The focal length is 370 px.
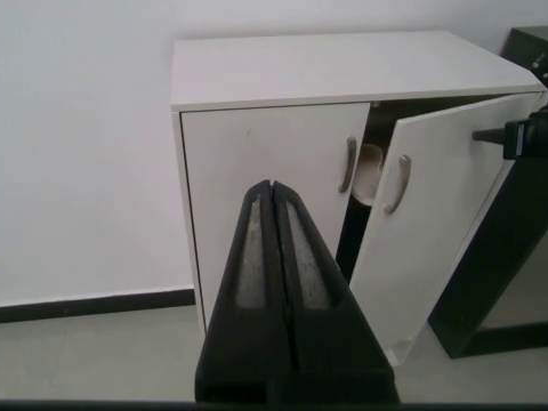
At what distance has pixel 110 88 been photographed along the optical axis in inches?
25.29

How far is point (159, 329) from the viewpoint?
3.243 feet

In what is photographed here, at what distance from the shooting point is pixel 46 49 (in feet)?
1.91

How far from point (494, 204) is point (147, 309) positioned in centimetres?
88.2

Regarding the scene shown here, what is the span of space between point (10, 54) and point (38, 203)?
0.31 m

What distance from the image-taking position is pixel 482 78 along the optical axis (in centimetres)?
51.3

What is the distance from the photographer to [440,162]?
1.742 feet

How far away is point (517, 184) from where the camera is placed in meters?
0.73

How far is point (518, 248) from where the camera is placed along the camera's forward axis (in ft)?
2.43

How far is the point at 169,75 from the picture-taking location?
647mm

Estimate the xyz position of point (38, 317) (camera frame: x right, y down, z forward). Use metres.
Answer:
(-0.647, 0.309, 0.964)

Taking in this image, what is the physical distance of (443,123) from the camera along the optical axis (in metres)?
0.49

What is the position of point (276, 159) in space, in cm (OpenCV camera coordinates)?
(0.2, -6.0, 48.7)

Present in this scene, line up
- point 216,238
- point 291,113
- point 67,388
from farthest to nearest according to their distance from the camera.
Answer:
point 67,388, point 216,238, point 291,113

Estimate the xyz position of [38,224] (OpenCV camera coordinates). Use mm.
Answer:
(-527, 42, 789)

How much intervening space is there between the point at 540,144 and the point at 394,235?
227mm

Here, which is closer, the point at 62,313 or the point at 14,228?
the point at 14,228

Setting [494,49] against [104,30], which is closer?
[104,30]

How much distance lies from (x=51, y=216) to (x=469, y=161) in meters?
0.80

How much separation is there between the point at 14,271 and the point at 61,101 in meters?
0.49

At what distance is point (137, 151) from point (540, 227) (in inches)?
29.59

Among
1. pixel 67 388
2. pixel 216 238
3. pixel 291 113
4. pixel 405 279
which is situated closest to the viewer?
pixel 291 113
